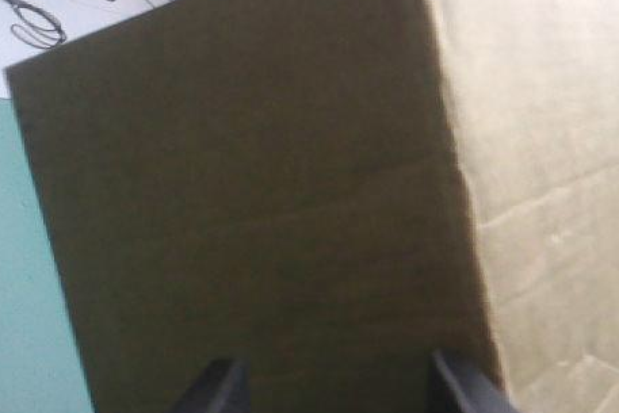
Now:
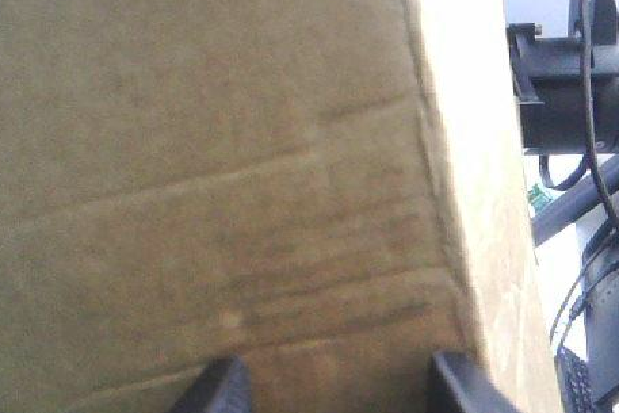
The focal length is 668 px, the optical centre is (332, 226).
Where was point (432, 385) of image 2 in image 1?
on the gripper
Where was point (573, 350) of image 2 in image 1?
out of view
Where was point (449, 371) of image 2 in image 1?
on the gripper
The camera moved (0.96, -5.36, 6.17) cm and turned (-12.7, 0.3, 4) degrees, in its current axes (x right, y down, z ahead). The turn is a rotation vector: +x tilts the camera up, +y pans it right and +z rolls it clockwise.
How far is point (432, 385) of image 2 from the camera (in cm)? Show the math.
In image 1: it moves with the camera, so can't triangulate
Estimated depth ≈ 11.2 cm
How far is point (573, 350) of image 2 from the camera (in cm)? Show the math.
In image 1: out of view, so can't triangulate
Estimated depth ≈ 104.2 cm
